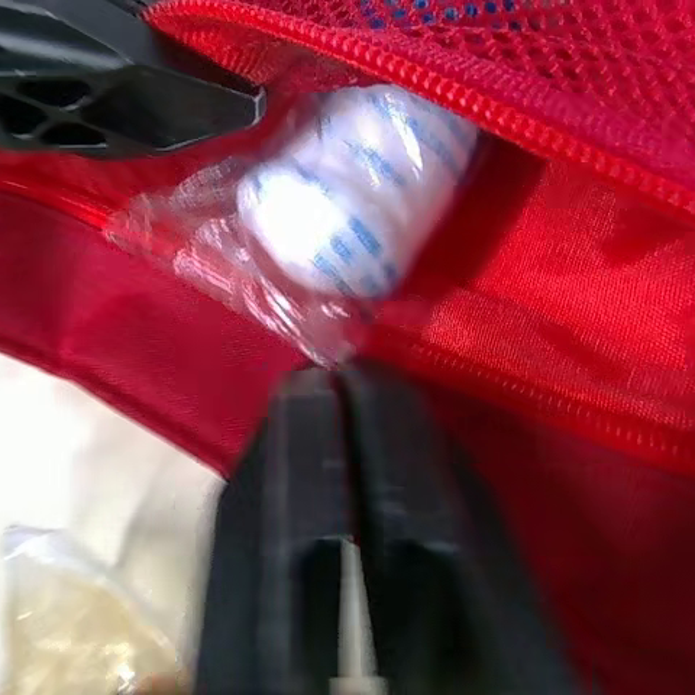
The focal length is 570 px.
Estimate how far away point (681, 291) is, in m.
0.090
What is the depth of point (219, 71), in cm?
9.4
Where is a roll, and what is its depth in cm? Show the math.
Pixel: (348, 180)
Edge pixels: (227, 304), (357, 86)
Apparent size = √((357 − 227)² + (304 − 86)²) = 254 px
Actual size ≈ 4.4 cm
Depth = focal length × actual size ÷ apparent size = 570 × 4.4 ÷ 254 = 9.9 cm
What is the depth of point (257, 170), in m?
0.100
